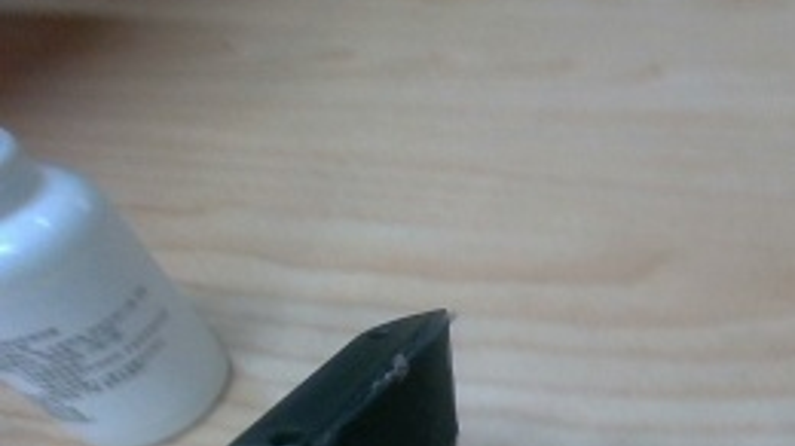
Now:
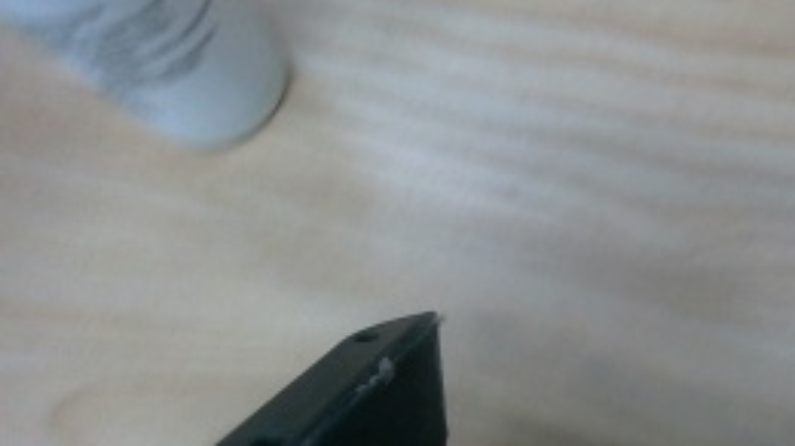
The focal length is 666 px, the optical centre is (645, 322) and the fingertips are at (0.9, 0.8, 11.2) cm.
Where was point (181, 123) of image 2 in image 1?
[111, 430]
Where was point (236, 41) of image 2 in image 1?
[183, 352]
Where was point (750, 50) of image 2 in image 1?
[651, 324]
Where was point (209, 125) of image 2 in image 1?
[139, 430]
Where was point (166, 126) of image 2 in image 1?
[95, 434]
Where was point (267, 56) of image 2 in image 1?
[211, 365]
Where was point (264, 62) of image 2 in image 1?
[206, 371]
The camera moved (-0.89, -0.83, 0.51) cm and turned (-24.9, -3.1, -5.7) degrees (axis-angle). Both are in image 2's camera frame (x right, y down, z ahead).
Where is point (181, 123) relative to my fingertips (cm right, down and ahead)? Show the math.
Match in image 1: (111, 430)
Lens distortion: small, but there's too little parallax to triangulate reliably
Depth ≈ 12.1 cm
Right of the camera = (x − centre x) × depth ÷ focal length = (181 − 645) × 12.1 ÷ 666 = -8.4 cm
Down from the camera = (y − centre y) × depth ÷ focal length = (123 − 322) × 12.1 ÷ 666 = -3.6 cm
From the fingertips = (right, down, depth) − fingertips = (-8.4, -3.6, 12.1) − (0.9, 0.8, 11.2) = (-9.3, -4.4, 0.9) cm
Would closing now pinch that exact spot? no
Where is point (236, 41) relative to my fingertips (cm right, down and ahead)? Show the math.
Match in image 1: (183, 352)
Lens distortion: small, but there's too little parallax to triangulate reliably
Depth ≈ 11.7 cm
Right of the camera = (x − centre x) × depth ÷ focal length = (236 − 645) × 11.7 ÷ 666 = -7.2 cm
Down from the camera = (y − centre y) × depth ÷ focal length = (41 − 322) × 11.7 ÷ 666 = -4.9 cm
From the fingertips = (right, down, depth) − fingertips = (-7.2, -4.9, 11.7) − (0.9, 0.8, 11.2) = (-8.1, -5.7, 0.5) cm
Would closing now pinch that exact spot? no
